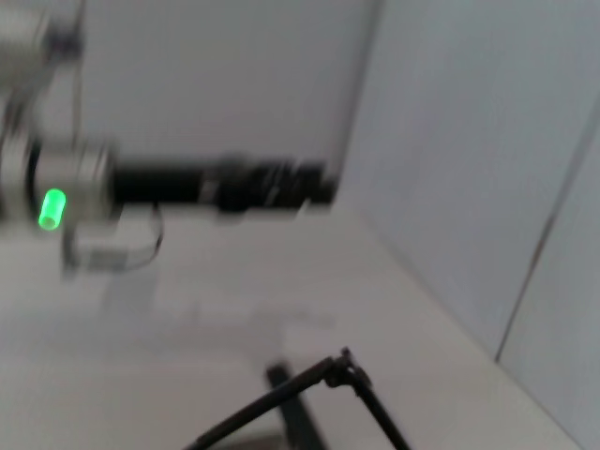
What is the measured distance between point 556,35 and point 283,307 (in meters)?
0.37

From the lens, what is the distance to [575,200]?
0.49 m

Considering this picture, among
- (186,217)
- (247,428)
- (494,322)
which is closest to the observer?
(247,428)

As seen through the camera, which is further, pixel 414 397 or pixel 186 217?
pixel 186 217

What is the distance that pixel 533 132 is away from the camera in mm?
519

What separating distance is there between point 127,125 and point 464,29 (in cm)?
41.5

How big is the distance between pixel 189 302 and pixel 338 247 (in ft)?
0.77

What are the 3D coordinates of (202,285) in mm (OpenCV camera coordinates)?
(-115, 64, 625)

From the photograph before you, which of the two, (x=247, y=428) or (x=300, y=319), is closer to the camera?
(x=247, y=428)

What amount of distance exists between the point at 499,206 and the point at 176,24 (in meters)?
0.43

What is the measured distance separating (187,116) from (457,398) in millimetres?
472

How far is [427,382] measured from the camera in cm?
53.3

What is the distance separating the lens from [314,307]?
61.7 centimetres

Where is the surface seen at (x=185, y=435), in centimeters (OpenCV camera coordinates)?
(-9.2, 15.9, 43.6)

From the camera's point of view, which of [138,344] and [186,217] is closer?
[138,344]

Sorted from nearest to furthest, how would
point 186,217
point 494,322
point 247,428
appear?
point 247,428
point 494,322
point 186,217

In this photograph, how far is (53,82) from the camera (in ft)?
2.17

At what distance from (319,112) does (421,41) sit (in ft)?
0.64

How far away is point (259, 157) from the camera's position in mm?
807

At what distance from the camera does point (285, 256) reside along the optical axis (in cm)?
70.9

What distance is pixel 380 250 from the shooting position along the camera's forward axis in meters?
0.75

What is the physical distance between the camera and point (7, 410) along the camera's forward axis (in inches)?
17.28

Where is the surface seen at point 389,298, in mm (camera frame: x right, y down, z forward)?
(95, 82, 651)
